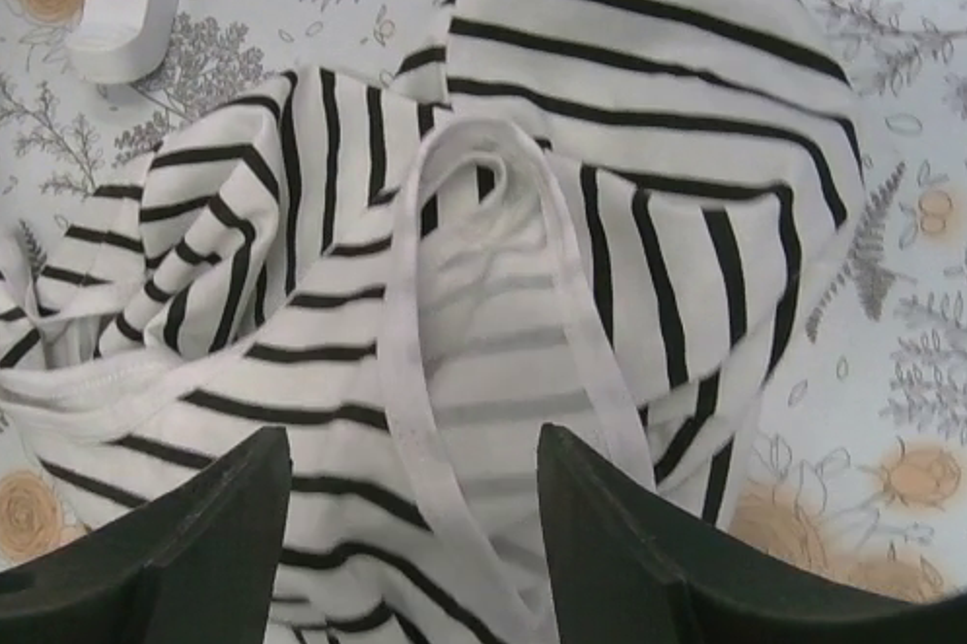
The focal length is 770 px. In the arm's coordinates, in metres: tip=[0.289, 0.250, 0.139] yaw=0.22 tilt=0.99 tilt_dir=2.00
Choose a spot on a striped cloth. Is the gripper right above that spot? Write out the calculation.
Striped cloth: pixel (584, 218)
Spot straight below the gripper: (462, 436)
Gap right in the image ≈ 0.026 m
Gap up in the image ≈ 0.062 m
Image right, in the arm's axes = (cos(yaw), sin(yaw)) = (cos(0.22), sin(0.22)) = (0.976, 0.218)
Image up, in the arm's axes = (-sin(yaw), cos(yaw)) = (-0.218, 0.976)
Move = gap right × image right + gap up × image up = 0.026 × (0.976, 0.218) + 0.062 × (-0.218, 0.976) = (0.012, 0.066) m
Goal = tip + move = (0.289, 0.250) + (0.012, 0.066) = (0.301, 0.316) m
Distance to move = √(0.012² + 0.066²) = 0.067 m
Lined up (within 0.02 m)? 0.067 ≥ 0.02, so no
